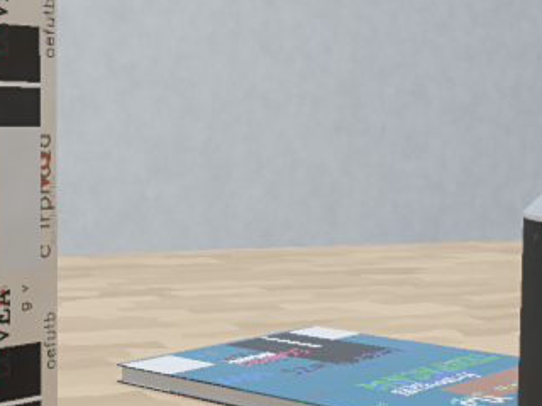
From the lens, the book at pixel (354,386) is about 0.545 m away.
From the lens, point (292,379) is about 0.556 m away.
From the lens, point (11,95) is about 0.300 m away.
